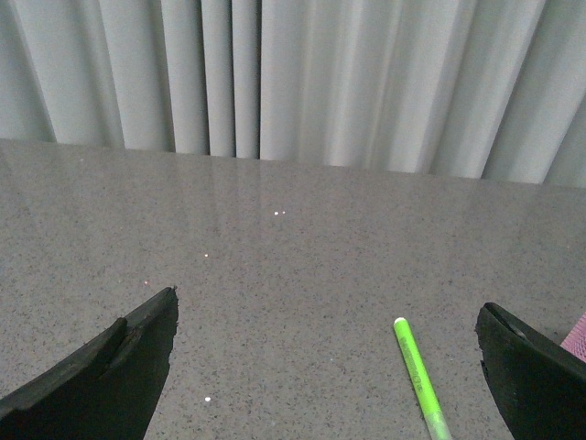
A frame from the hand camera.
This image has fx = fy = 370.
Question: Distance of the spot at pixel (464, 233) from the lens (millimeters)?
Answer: about 526mm

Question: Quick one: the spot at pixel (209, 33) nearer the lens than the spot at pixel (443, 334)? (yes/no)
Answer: no

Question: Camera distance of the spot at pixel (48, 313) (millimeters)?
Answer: about 376mm

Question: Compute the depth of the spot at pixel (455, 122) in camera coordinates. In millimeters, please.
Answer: about 685mm

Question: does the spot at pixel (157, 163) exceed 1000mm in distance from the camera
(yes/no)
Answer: no

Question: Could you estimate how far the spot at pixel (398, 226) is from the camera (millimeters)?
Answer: about 532mm

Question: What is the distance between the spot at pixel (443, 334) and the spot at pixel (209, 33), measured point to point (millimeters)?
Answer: about 567mm

